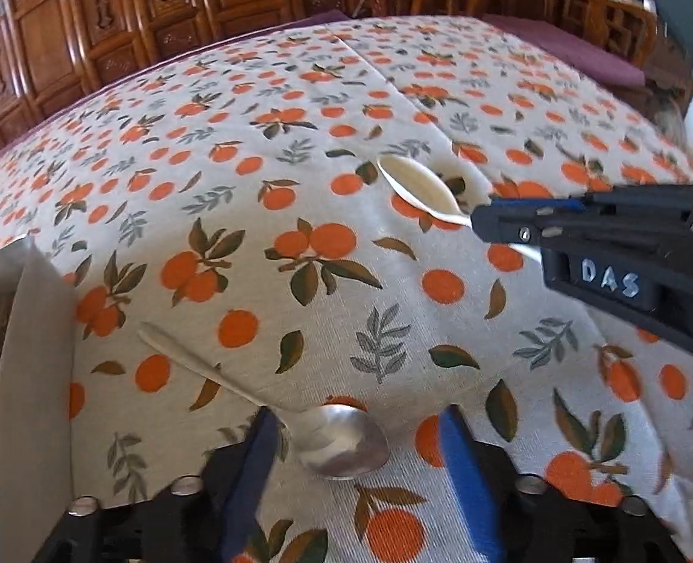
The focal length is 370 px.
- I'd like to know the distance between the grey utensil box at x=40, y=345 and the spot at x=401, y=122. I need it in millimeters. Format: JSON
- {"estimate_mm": 288}
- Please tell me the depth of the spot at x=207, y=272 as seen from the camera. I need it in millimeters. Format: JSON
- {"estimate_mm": 195}
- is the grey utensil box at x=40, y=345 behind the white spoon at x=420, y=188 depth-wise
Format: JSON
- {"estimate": false}
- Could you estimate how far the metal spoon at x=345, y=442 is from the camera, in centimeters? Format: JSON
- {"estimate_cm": 12.1}
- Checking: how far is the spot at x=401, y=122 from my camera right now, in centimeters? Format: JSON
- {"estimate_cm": 27.7}
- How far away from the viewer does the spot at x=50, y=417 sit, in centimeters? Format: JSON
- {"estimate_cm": 12.9}
